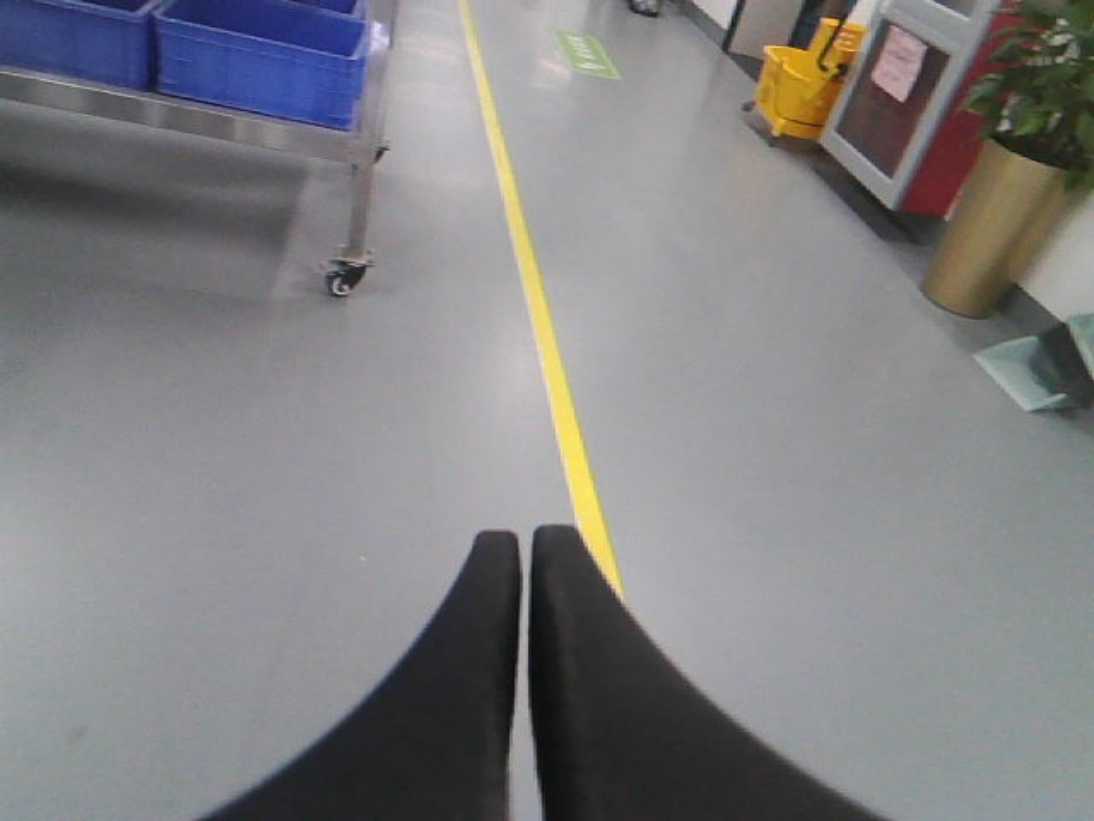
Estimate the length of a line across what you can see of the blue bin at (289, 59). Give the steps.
Actual span: about 41.7 cm
Opposite edges: (157, 35), (364, 74)
Span in pixels = sqrt((364 - 157)^2 + (74 - 35)^2) = 211 px
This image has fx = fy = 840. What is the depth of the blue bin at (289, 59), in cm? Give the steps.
Depth = focal length * actual span / span in pixels = 840 * 41.7 / 211 = 166.0 cm
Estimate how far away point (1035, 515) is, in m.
1.950
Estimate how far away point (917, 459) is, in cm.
202.7
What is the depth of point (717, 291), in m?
2.520
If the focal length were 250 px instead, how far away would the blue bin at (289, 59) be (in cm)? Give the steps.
Depth = focal length * actual span / span in pixels = 250 * 41.7 / 211 = 49.4 cm
